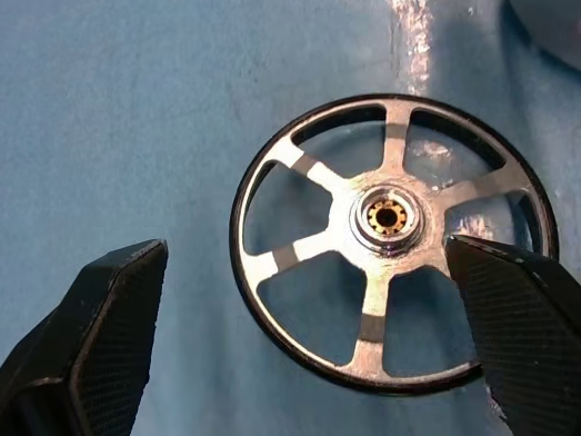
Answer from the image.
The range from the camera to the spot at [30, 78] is 0.210 meters.
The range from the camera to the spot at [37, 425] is 0.057 meters.
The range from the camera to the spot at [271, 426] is 0.151 meters.
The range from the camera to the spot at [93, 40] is 0.204 meters.
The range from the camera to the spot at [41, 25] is 0.215 meters.
